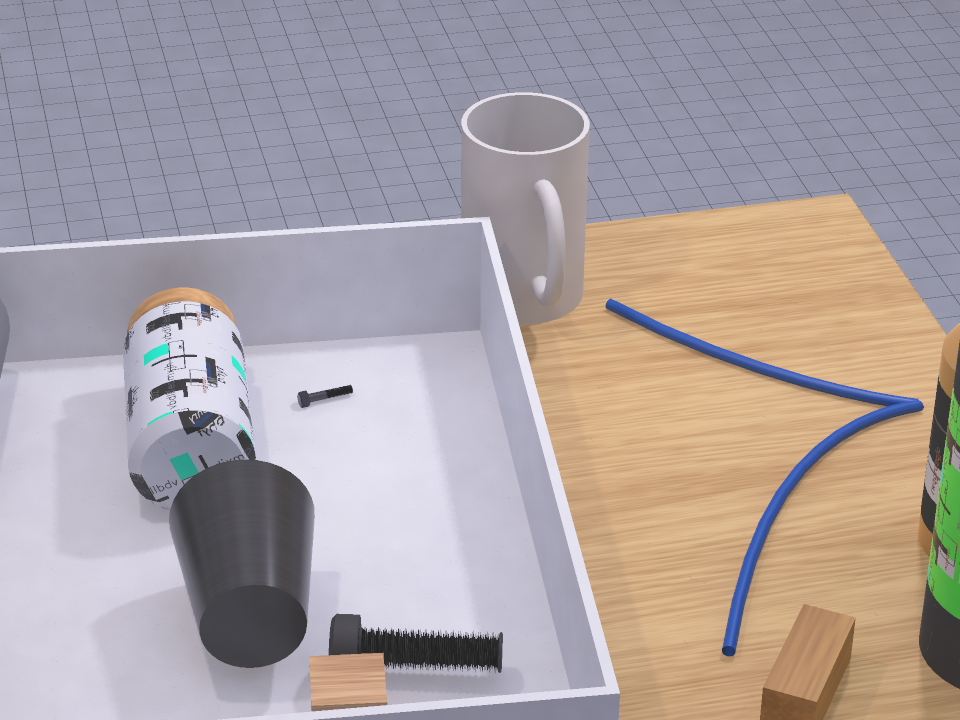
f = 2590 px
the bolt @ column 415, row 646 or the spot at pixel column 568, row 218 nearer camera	the bolt @ column 415, row 646
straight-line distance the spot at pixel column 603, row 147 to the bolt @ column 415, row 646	178 centimeters
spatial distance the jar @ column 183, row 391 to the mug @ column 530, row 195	24 centimeters
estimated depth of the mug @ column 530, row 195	144 centimeters
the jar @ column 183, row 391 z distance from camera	131 centimeters
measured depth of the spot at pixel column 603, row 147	295 centimeters
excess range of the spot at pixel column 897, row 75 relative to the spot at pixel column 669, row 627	183 centimeters
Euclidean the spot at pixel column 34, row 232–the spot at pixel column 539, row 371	143 centimeters
